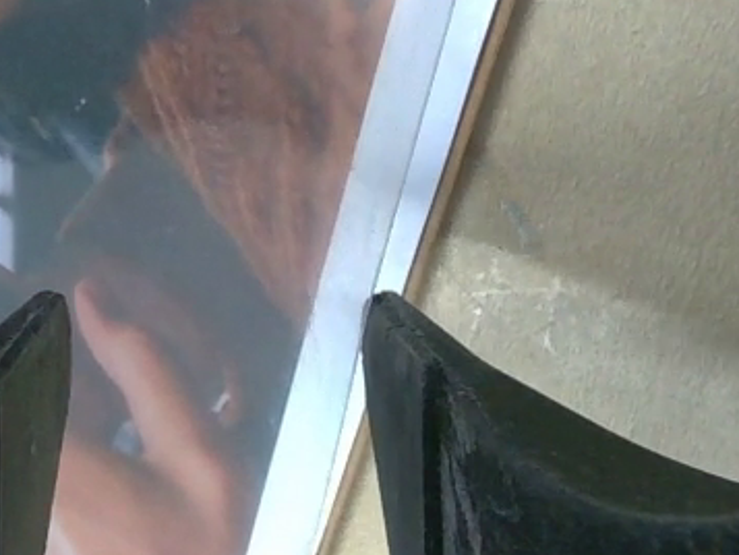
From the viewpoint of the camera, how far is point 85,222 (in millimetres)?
203

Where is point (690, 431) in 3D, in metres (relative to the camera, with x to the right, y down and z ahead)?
(0.053, 0.026, 0.163)

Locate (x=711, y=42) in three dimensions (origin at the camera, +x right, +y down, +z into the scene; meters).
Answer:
(0.049, -0.034, 0.138)

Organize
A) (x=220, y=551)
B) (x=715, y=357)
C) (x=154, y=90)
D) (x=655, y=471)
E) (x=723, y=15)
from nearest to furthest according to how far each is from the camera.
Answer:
1. (x=655, y=471)
2. (x=723, y=15)
3. (x=715, y=357)
4. (x=154, y=90)
5. (x=220, y=551)

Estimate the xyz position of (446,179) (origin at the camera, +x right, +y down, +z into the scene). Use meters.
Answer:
(0.013, -0.018, 0.162)

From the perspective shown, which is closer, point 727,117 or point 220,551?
point 727,117

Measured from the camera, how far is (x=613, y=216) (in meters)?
0.154

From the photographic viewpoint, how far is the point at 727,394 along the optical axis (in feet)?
0.517

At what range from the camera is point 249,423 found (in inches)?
8.02

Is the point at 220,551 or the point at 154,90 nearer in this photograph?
the point at 154,90

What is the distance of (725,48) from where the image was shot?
0.137 metres

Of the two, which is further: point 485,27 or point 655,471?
point 485,27

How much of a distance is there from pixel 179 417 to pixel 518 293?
0.299 ft

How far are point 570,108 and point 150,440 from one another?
13.1cm

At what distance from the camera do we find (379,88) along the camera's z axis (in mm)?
159

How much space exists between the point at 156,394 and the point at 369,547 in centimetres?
6.0

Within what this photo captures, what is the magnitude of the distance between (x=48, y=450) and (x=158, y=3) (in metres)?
0.092

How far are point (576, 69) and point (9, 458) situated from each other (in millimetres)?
103

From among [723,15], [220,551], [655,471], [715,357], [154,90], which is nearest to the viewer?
[655,471]

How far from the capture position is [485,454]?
86 millimetres

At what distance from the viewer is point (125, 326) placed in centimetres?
21.0

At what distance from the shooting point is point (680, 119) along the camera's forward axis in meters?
0.144

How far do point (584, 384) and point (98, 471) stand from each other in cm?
13.3
